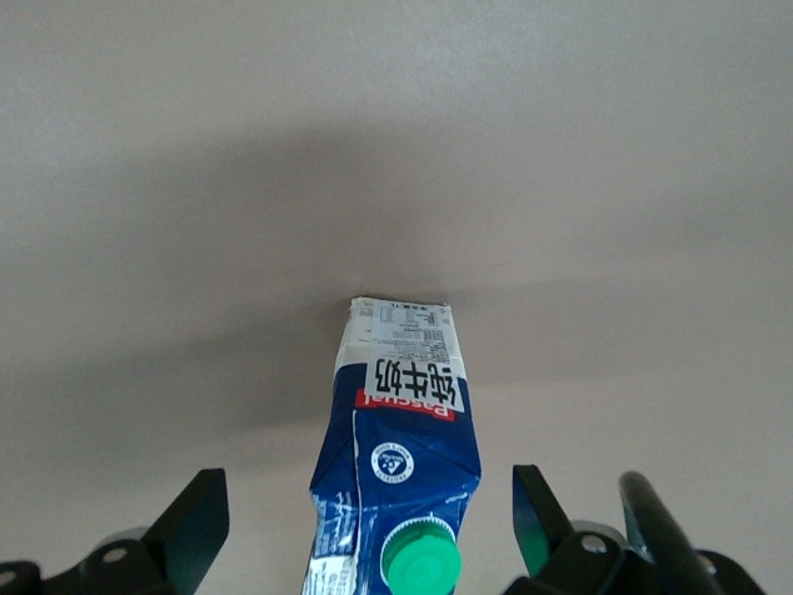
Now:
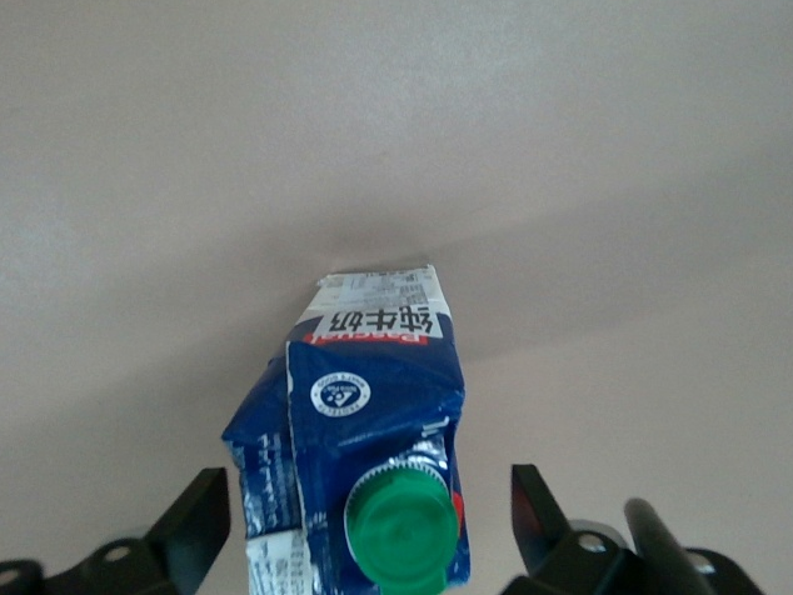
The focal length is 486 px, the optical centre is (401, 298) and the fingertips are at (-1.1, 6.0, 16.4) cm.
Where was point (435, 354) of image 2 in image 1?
[459, 432]
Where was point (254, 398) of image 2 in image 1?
[331, 458]
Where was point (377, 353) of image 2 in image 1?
[416, 425]
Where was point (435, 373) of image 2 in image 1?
[461, 457]
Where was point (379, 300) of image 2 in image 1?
[407, 345]
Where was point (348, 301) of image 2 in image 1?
[380, 340]
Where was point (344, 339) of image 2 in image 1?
[390, 404]
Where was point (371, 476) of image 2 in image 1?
[405, 526]
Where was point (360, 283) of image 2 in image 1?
[388, 315]
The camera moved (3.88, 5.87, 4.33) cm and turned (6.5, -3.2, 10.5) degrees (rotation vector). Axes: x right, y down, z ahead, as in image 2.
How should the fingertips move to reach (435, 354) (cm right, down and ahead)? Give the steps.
In image 1: (459, 432)
Lens distortion: small
Corrected for the turn = (459, 432) rotated by (-6.5, 3.2, -10.5) degrees = (519, 479)
Disparity in y = 479 - 354 = 125 px
Pixels from centre = 479 - 298 = 181 px
Depth = (focal length × move down - pixels from centre × move ahead) / disparity = (486 × 5.87 - 181 × 4.33) / 125 = (2852.82 - 783.73) / 125 = 2069.09 / 125 = 16.6 cm
Right of the camera = (x - centre x) × depth / focal length = (435 - 401) × 16.6 / 486 = 1.2 cm
Down from the camera = (y - centre y) × depth / focal length = (354 - 298) × 16.6 / 486 = 1.9 cm
Offset = (right, down, depth) - fingertips = (1.2, 1.9, 16.6) - (-1.1, 6.0, 16.4) = (2.3, -4.1, 0.2) cm
Between the fingers? no
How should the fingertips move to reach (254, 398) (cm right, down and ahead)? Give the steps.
In image 1: (331, 458)
Lens distortion: small
Corrected for the turn = (331, 458) rotated by (-6.5, 3.2, -10.5) degrees = (392, 529)
Disparity in x = 392 - 254 = 138 px
Pixels from centre = 392 - 401 = -9 px
Depth = (focal length × move right - pixels from centre × move ahead) / disparity = (486 × 3.88 - (-9) × 4.33) / 138 = (1885.68 - (-38.97)) / 138 = 1924.65 / 138 = 13.9 cm
Right of the camera = (x - centre x) × depth / focal length = (254 - 401) × 13.9 / 486 = -4.2 cm
Down from the camera = (y - centre y) × depth / focal length = (398 - 298) × 13.9 / 486 = 2.9 cm
Offset = (right, down, depth) - fingertips = (-4.2, 2.9, 13.9) - (-1.1, 6.0, 16.4) = (-3.1, -3.1, -2.5) cm
Between the fingers? no
